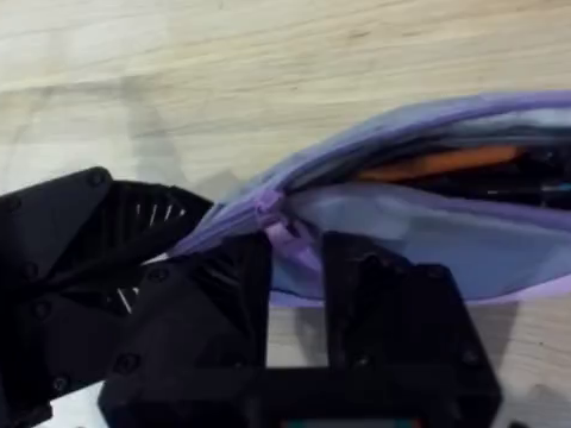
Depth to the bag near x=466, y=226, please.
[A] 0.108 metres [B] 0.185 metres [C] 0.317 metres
[B]
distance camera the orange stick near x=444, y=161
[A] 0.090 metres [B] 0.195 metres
[B]
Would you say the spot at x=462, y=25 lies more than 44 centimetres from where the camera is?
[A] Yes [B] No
[B]
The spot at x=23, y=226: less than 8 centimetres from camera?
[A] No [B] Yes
[A]
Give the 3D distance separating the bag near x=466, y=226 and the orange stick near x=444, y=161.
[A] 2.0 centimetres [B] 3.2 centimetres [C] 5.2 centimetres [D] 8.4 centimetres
[B]
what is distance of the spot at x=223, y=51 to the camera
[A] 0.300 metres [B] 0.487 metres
[A]
